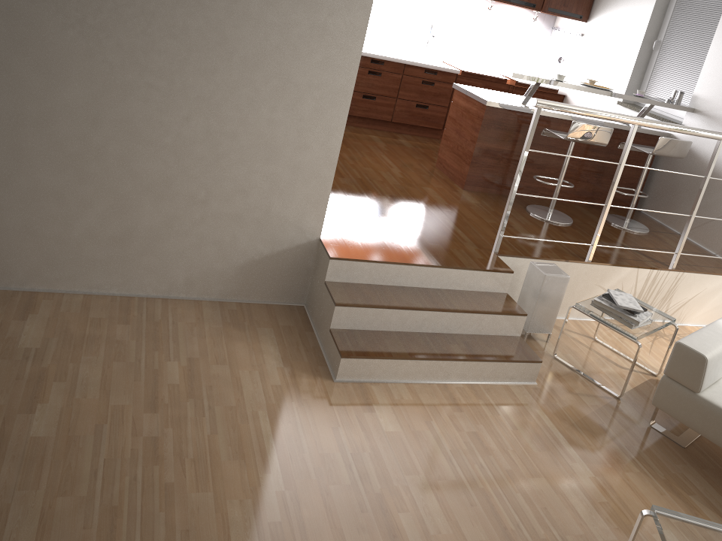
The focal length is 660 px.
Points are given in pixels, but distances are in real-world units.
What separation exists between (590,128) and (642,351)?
5.40ft

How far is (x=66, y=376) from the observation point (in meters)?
3.06

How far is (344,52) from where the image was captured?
3449mm

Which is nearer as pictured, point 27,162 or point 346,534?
point 346,534

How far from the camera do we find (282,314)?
397 centimetres

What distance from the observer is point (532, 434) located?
137 inches

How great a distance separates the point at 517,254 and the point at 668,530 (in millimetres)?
2054

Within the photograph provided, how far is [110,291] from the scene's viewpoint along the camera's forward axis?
12.2 ft

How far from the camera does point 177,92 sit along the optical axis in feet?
10.8

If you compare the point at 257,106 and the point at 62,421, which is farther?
the point at 257,106

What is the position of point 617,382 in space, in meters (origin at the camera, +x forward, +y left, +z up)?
(4.15, -1.55, -0.66)

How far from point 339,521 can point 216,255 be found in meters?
1.68

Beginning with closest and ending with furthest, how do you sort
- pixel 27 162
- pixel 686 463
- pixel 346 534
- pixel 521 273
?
pixel 346 534 < pixel 27 162 < pixel 686 463 < pixel 521 273

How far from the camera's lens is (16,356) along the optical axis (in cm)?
310

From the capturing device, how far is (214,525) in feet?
8.38

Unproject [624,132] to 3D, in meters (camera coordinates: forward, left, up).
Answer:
(5.77, -2.36, 1.22)

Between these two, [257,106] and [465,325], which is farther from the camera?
[465,325]

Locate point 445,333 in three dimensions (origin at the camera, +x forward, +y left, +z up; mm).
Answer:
(3893, -486, -351)

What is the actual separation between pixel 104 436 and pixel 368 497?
1.09 m

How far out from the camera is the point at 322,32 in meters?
3.36

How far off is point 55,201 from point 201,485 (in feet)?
5.49

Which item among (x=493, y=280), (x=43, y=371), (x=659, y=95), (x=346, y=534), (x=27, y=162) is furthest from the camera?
(x=659, y=95)

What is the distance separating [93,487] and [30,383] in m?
0.67
